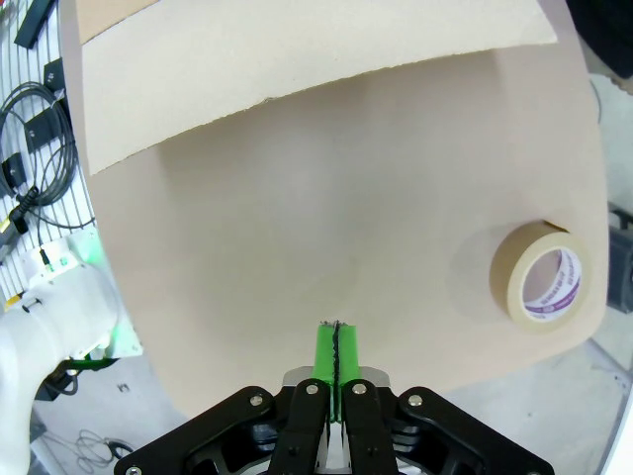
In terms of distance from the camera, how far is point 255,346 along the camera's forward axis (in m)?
0.399

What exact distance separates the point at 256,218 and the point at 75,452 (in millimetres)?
2505

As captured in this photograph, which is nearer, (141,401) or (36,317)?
(36,317)

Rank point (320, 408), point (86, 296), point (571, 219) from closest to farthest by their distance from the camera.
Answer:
1. point (320, 408)
2. point (571, 219)
3. point (86, 296)

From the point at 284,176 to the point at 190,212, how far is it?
0.107m

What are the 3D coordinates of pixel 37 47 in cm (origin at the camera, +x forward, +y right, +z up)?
(44.6, -52.9, 37.3)

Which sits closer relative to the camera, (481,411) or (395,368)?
(395,368)

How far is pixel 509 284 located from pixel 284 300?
0.770 feet

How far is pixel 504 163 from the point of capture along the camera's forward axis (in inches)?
13.05

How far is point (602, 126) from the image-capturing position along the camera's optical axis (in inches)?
42.90

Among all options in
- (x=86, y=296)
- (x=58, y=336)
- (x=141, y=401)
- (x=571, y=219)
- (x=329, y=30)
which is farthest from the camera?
(x=141, y=401)

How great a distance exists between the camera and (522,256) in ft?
1.012

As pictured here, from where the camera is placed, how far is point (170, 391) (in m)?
0.427

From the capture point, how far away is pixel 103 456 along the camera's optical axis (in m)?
1.684

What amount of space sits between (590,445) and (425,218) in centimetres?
251.5

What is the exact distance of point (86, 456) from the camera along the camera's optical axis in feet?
5.619

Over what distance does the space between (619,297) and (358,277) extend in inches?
42.57

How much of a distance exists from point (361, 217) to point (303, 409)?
27.7 cm

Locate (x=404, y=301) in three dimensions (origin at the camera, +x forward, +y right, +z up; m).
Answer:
(0.376, 0.094, -0.060)

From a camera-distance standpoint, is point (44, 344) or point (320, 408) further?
point (44, 344)

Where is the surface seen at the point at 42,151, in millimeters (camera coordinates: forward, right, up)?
(491, -493, 168)

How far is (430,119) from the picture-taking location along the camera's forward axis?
325mm

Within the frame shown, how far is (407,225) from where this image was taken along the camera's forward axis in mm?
355
